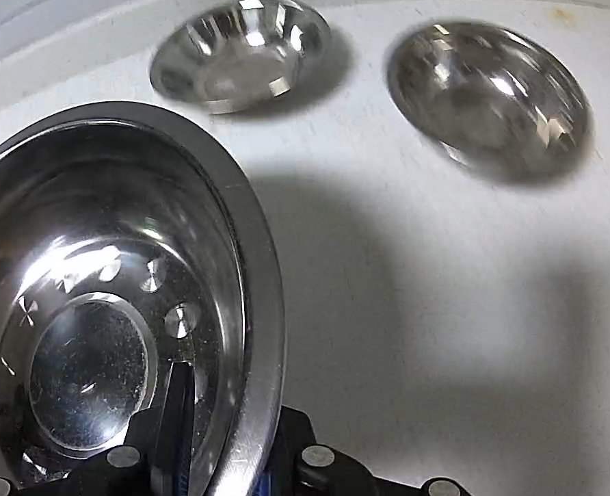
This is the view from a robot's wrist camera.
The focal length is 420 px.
(1) please estimate depth for the point at (156, 283)
Solution: 6.1 inches
(2) hey which is further back, the point at (415, 254) or the point at (360, 437)
Solution: the point at (415, 254)
(3) Locate the white speckled counter with one point.
Solution: (515, 354)
